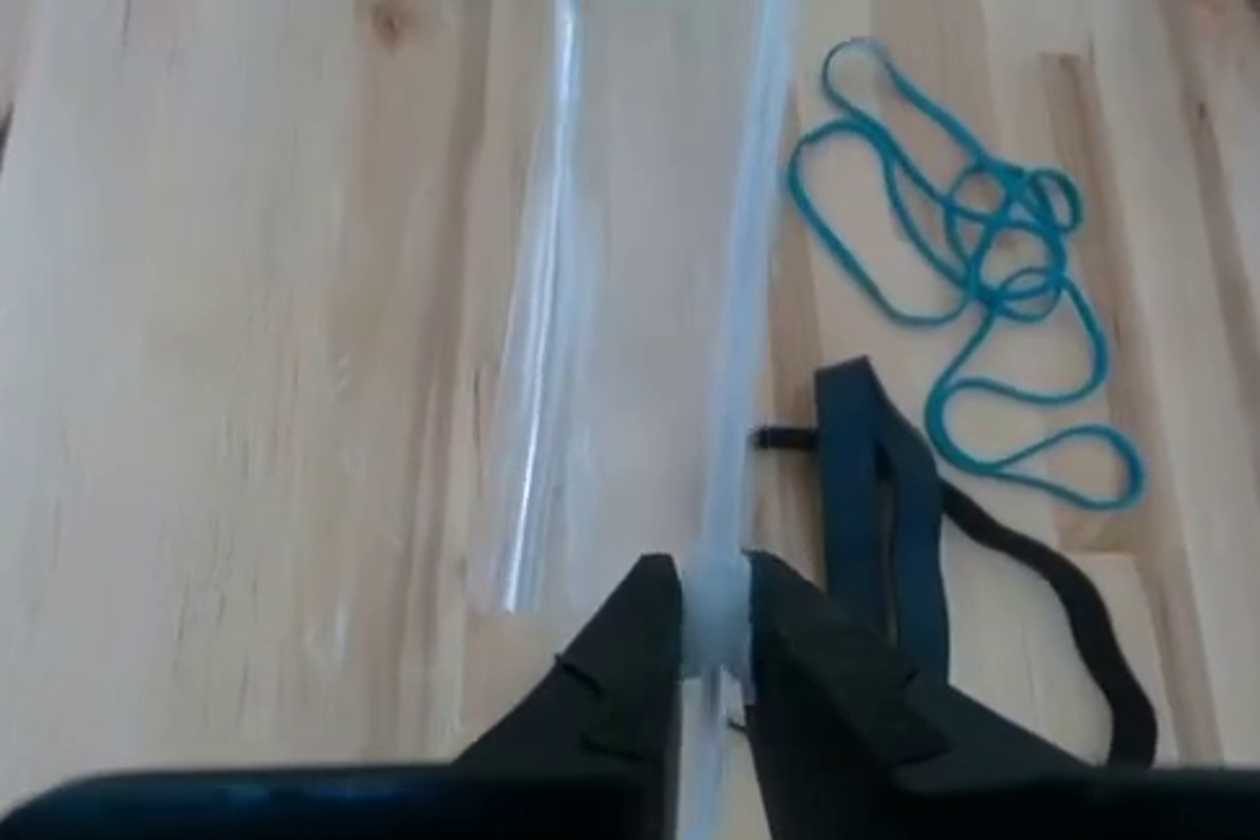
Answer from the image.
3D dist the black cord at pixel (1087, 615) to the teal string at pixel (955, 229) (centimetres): 12.9
